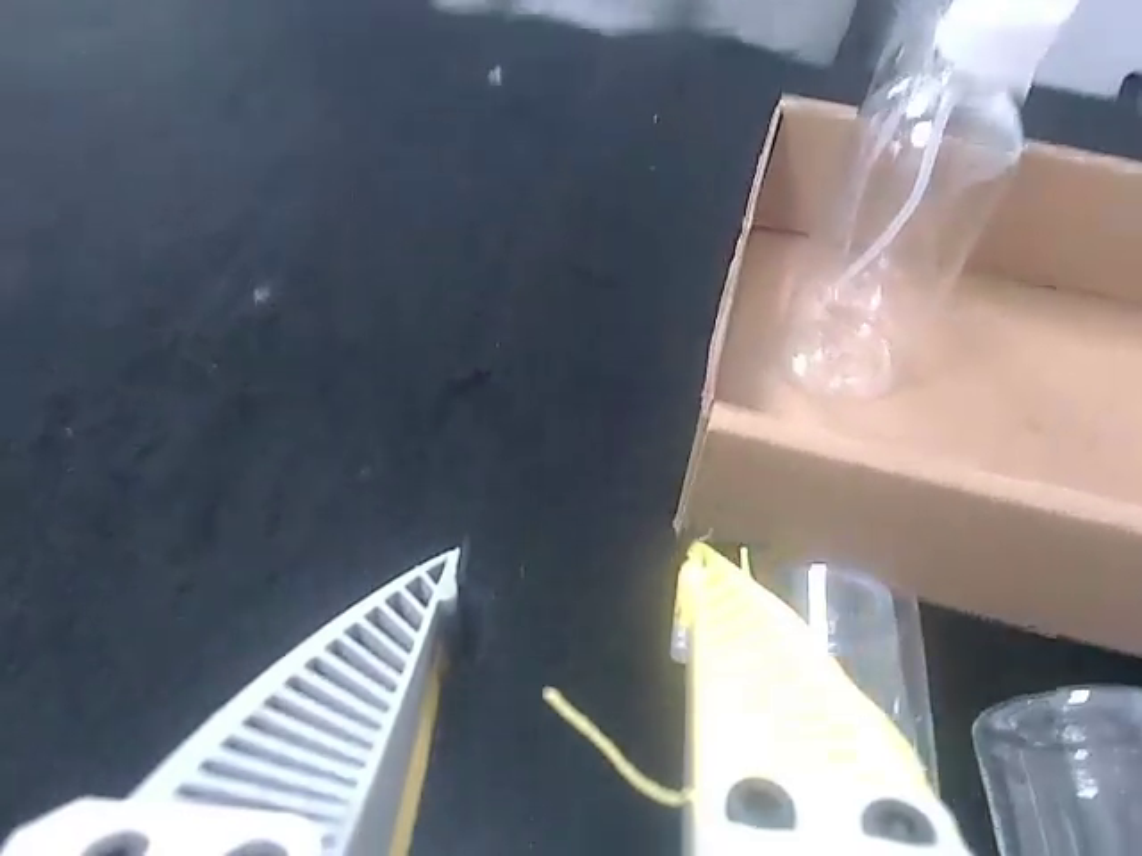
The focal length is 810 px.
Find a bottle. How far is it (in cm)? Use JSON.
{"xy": [937, 129], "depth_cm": 20.4}
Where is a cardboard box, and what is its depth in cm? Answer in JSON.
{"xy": [982, 485], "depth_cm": 17.4}
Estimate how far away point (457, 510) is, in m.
0.229
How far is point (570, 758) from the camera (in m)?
0.188
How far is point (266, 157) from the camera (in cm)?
32.9
